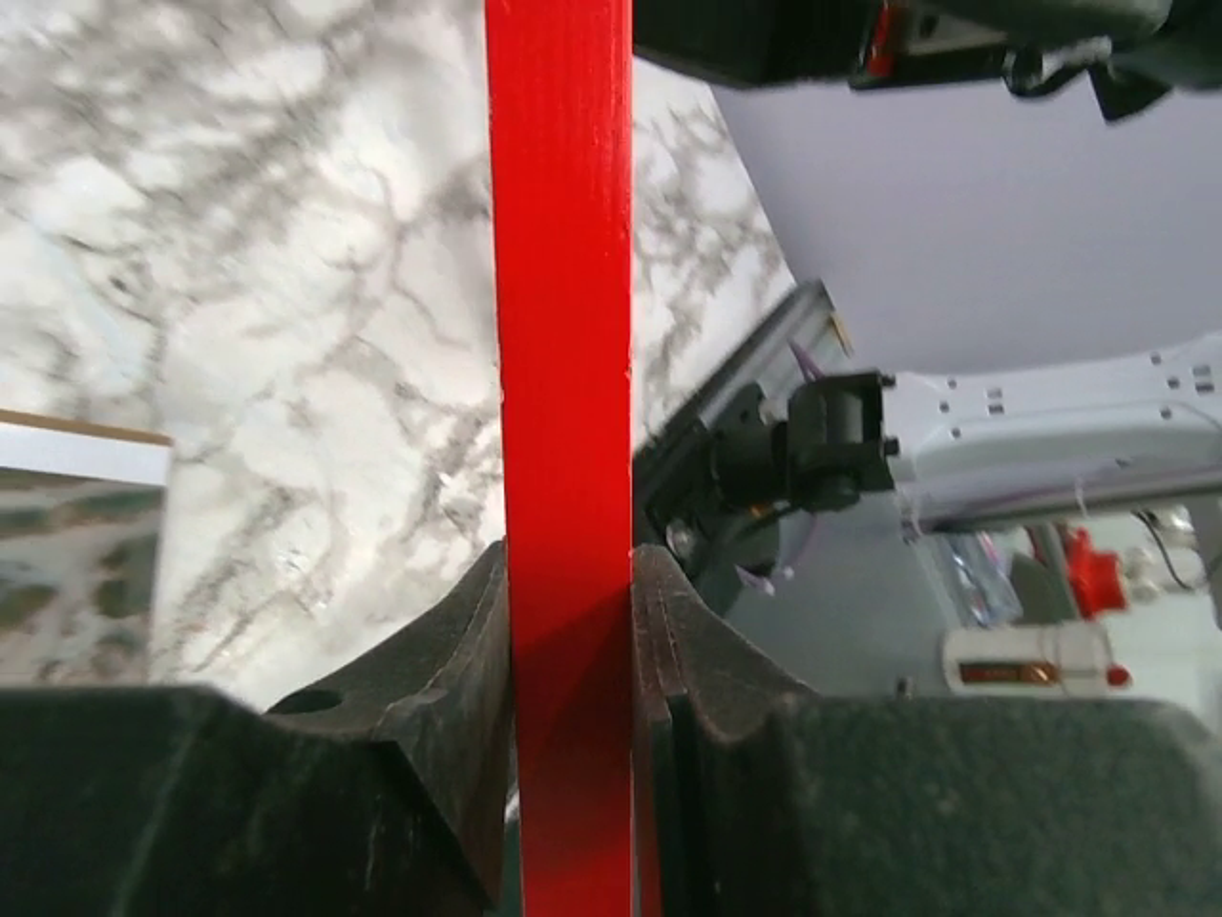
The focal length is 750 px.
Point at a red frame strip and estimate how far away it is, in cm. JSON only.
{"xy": [558, 56], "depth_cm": 9.7}
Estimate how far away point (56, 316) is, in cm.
28.7
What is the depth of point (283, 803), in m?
0.044
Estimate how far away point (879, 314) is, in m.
0.783
